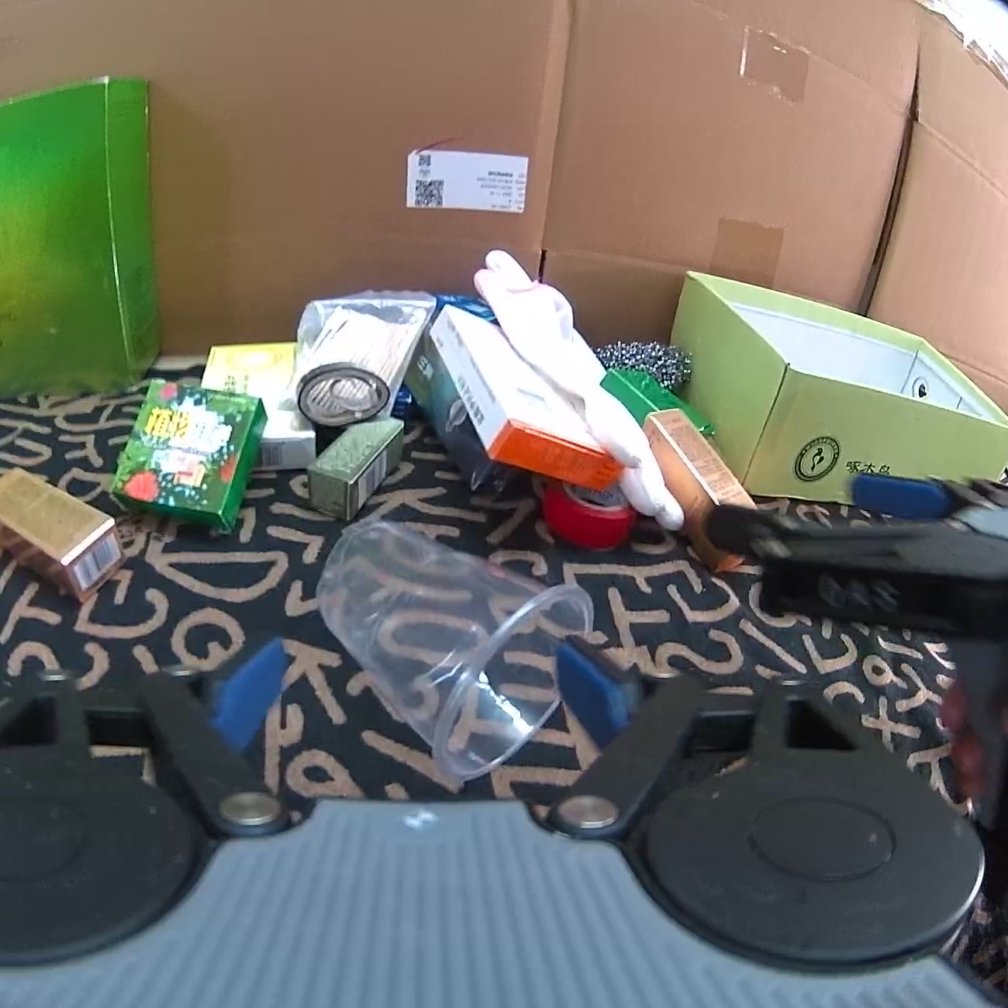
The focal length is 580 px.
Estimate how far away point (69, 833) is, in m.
0.048
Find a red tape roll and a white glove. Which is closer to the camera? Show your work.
Red tape roll: pixel (595, 519), depth ≈ 26.0 cm
White glove: pixel (517, 302), depth ≈ 33.4 cm
Compare the depths: 26.0 < 33.4
Answer: red tape roll
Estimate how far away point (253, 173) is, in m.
0.331
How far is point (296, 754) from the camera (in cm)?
17.3
